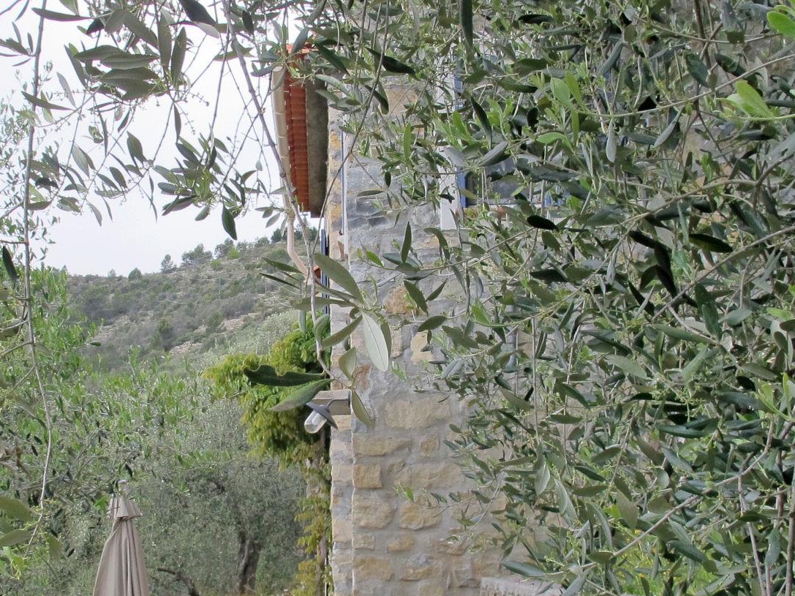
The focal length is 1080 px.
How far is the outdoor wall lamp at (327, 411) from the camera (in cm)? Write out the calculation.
Edge pixels: (306, 403), (350, 403)
Real size ~ 27.2 cm
Apparent size = 350 - 306 = 44 px
Depth = focal length * real size / apparent size = 1080 * 27.2 / 44 = 667.6 cm
